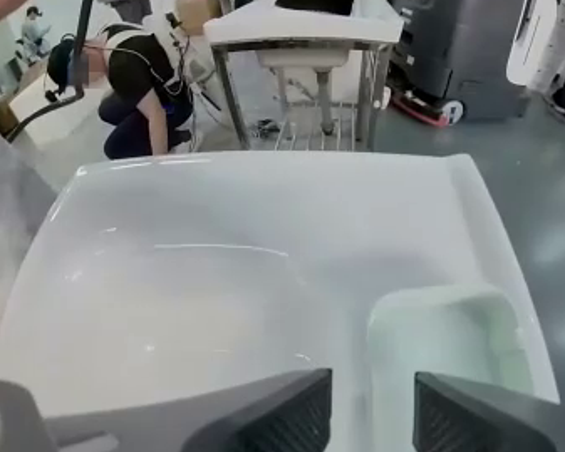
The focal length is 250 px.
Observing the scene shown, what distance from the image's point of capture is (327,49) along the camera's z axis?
555 millimetres

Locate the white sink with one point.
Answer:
(150,280)

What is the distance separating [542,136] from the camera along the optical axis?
2.906 ft

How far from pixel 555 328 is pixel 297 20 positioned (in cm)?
104.9

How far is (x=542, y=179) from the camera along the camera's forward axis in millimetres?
706

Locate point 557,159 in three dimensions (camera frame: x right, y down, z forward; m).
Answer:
(1.331, -0.396, 0.767)

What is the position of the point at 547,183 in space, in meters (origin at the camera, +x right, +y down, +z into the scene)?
(1.103, -0.227, 0.691)

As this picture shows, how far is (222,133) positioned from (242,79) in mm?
375

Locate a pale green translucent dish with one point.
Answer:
(456, 332)

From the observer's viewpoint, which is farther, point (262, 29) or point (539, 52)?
point (539, 52)

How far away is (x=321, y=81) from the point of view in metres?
0.835

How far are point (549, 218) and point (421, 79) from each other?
2.578 feet

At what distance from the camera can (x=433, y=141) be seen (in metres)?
0.904

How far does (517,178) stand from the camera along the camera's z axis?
72.8cm

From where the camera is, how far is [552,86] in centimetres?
117.4

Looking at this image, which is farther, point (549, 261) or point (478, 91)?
point (478, 91)

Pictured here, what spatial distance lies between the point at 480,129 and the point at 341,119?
723mm

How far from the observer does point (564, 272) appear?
0.465 metres

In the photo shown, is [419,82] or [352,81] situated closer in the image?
[419,82]
